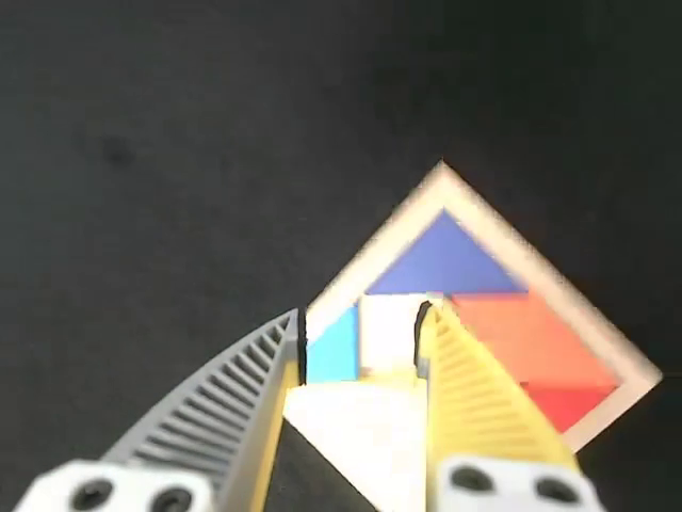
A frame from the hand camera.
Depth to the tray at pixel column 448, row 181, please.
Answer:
192 mm
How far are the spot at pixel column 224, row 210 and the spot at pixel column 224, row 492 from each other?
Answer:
149 mm
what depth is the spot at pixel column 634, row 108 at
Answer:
181 mm
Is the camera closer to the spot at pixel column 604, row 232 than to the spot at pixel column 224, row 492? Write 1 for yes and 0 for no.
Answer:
0
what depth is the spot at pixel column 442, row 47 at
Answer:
181 mm
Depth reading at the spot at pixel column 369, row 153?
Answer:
192 mm
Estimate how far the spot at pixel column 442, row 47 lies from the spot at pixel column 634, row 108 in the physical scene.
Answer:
75 mm
